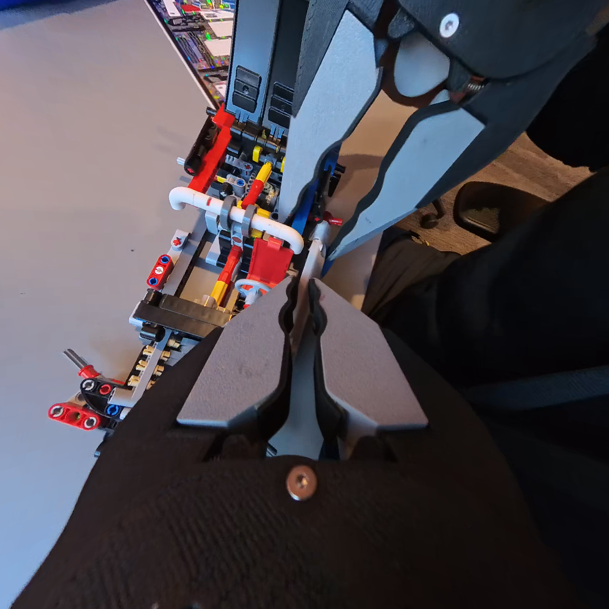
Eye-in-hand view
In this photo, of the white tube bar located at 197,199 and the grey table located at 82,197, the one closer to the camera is the white tube bar.
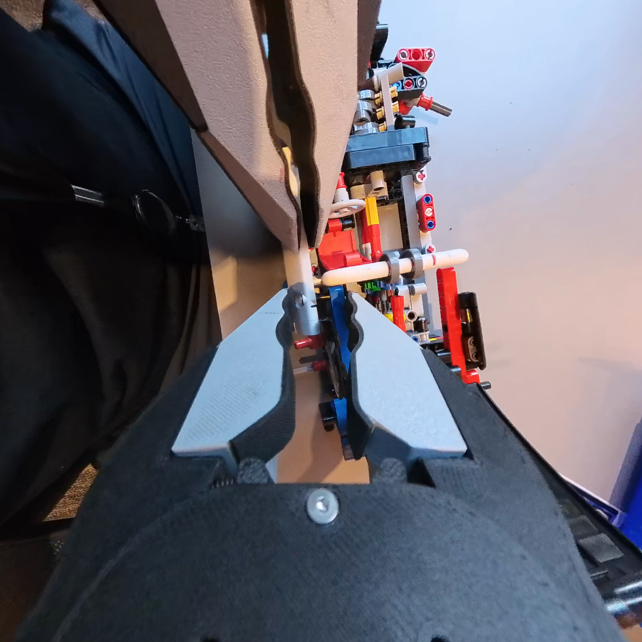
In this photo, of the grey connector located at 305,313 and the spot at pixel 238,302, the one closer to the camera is the grey connector located at 305,313.
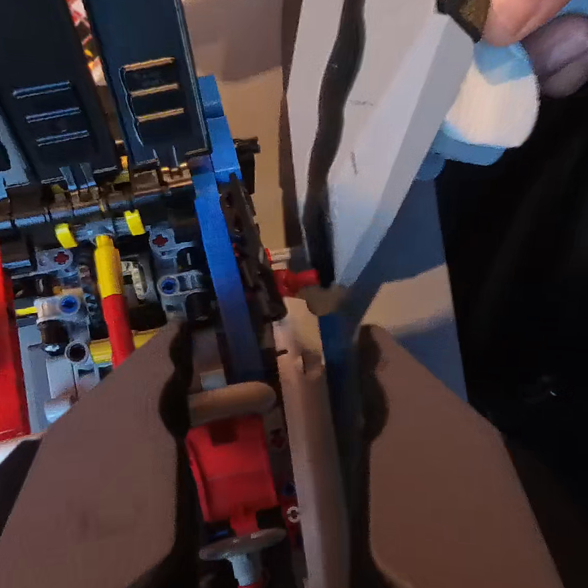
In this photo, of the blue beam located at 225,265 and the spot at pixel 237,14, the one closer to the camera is the blue beam located at 225,265.
